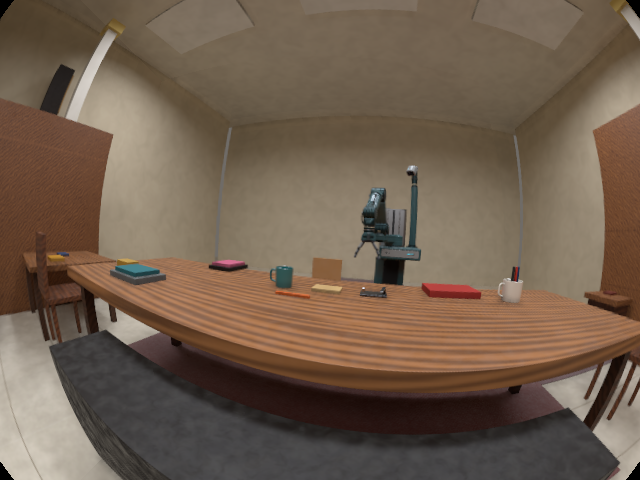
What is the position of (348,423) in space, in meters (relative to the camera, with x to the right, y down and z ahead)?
(0.160, 1.028, 1.027)

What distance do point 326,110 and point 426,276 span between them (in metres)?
5.246

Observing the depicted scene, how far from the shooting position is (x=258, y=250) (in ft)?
21.885

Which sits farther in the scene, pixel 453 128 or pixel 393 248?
pixel 453 128

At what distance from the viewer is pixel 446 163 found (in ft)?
17.930

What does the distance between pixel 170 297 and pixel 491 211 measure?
6.939 metres

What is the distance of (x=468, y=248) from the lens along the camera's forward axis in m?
5.354

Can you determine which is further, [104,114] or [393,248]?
[104,114]

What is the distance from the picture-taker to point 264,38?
9.981 feet

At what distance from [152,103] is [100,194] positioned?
9.340ft

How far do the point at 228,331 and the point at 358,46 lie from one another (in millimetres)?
4698

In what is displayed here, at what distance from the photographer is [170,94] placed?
3.986 metres

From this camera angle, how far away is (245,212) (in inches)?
266.46

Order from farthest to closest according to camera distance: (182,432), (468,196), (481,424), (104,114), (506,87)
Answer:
(468,196) > (506,87) > (104,114) > (481,424) > (182,432)

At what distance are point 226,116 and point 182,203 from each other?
313.1 cm

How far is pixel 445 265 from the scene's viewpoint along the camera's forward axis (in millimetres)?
5506

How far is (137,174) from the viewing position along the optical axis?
3.664m

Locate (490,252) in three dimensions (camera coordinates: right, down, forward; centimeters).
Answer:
(462.8, 33.9, 519.5)

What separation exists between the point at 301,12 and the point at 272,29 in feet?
2.135

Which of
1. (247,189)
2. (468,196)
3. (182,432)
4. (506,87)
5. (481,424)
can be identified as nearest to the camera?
(182,432)

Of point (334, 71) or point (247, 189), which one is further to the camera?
point (247, 189)

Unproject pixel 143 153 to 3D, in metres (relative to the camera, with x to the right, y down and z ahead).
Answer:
(-3.703, -1.815, 3.710)

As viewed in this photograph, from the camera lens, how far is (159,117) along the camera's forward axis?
3887 millimetres
